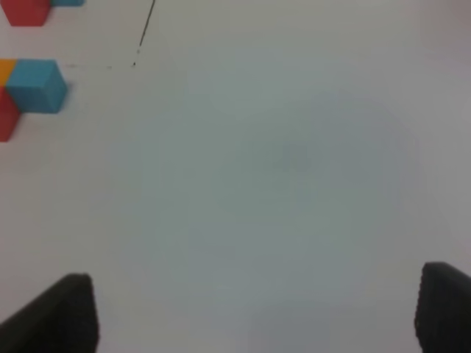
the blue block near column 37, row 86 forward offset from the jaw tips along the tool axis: 345 millimeters
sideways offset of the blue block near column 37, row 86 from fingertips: left: 186 millimeters
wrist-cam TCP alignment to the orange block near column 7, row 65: left: 222 millimeters, then up: 2 millimeters
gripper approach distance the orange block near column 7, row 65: 370 millimeters
